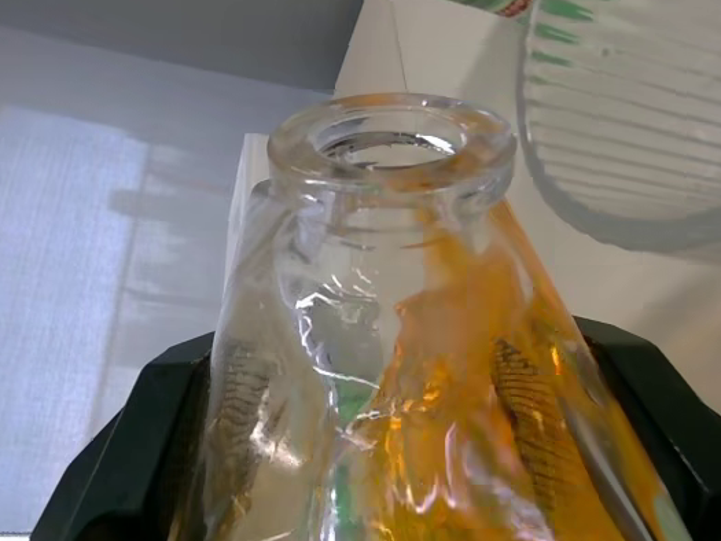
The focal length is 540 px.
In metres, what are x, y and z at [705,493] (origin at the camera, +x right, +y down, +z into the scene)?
(0.039, 0.025, 0.063)

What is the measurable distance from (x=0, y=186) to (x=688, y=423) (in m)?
0.810

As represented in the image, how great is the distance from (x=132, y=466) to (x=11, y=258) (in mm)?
734

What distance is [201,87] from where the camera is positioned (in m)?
0.824

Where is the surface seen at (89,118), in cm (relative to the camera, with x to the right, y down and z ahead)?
(-38.2, -21.5, 75.7)

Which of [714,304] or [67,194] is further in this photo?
[67,194]

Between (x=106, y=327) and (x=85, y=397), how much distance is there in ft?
0.301

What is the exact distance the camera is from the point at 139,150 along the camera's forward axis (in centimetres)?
77.2

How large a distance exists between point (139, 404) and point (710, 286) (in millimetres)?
157

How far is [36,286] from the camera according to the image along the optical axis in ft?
2.200

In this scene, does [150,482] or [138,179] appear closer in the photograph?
[150,482]

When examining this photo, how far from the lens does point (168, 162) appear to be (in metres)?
0.784

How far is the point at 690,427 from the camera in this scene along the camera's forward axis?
68 millimetres

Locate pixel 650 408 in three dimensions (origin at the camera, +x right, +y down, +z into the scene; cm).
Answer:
(3.7, 1.7, 7.0)

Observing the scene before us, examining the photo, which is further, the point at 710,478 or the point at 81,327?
the point at 81,327

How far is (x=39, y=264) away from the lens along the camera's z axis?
679 mm

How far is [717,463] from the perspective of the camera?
6.5 centimetres

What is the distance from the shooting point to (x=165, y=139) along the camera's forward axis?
2.587 feet

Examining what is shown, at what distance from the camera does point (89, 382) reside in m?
0.665

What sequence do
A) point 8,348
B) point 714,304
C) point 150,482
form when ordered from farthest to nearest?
point 8,348, point 714,304, point 150,482

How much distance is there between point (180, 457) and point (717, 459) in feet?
0.212

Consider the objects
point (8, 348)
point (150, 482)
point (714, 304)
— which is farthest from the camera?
point (8, 348)
